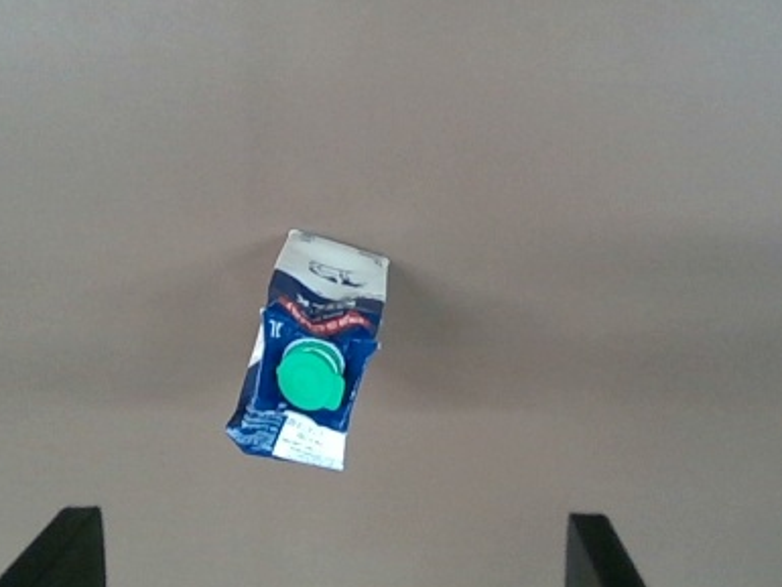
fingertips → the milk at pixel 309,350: 22.5 cm
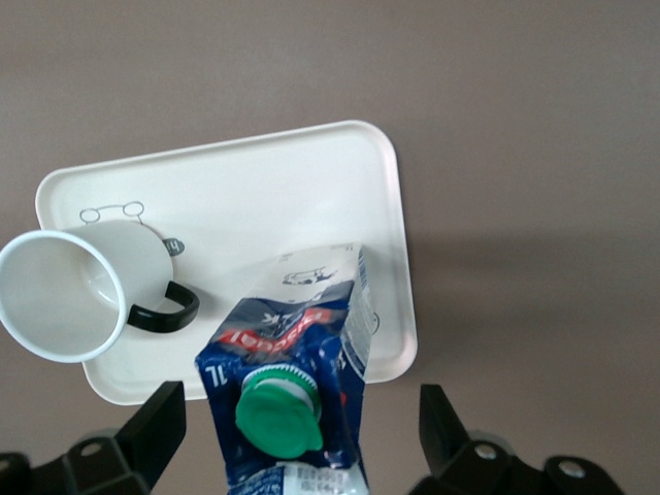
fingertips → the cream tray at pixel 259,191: 20.6 cm
